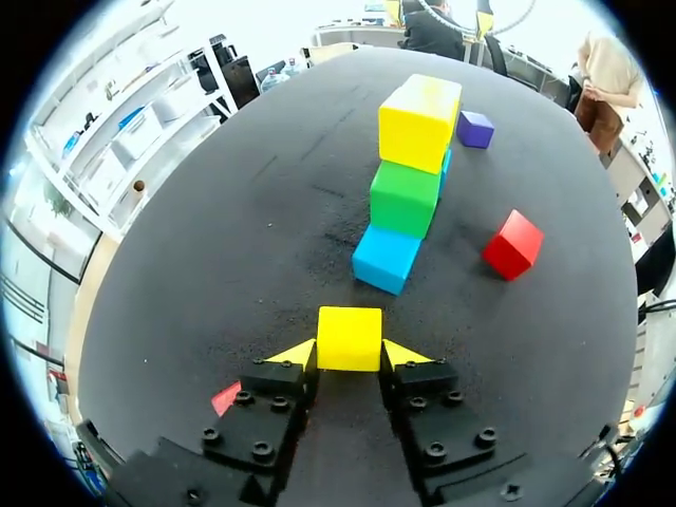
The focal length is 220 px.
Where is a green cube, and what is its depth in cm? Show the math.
Location: (405, 192)
Edges: (370, 192), (436, 206)
Apparent size = √((436 - 370)² + (206 - 192)²) = 67 px
Real size ≈ 3.1 cm
Depth = focal length · real size / apparent size = 220 · 3.1 / 67 = 10.2 cm
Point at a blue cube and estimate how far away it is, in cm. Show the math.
Location: (383, 258)
Edges: (357, 247), (410, 268)
Apparent size = √((410 - 357)² + (268 - 247)²) = 57 px
Real size ≈ 3.0 cm
Depth = focal length · real size / apparent size = 220 · 3.0 / 57 = 11.6 cm
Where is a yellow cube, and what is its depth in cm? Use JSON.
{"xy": [349, 332], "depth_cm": 10.0}
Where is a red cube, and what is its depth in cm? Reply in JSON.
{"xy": [512, 250], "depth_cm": 11.0}
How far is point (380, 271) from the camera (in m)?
0.116
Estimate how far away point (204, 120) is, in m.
1.148
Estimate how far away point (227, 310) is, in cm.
14.1
